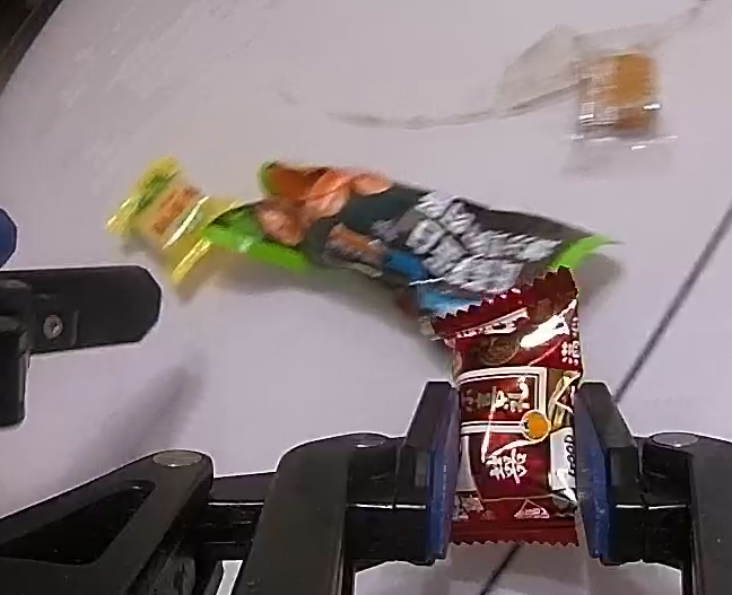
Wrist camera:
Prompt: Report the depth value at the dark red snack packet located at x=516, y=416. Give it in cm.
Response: 13.6 centimetres

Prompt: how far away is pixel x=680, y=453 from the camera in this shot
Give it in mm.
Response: 93 millimetres

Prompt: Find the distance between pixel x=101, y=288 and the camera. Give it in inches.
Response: 7.6 inches

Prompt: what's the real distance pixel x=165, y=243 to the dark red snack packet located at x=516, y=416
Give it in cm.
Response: 15.4 centimetres

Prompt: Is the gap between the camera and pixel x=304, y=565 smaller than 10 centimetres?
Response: yep

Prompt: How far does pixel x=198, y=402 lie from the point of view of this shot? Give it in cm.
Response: 23.9 centimetres

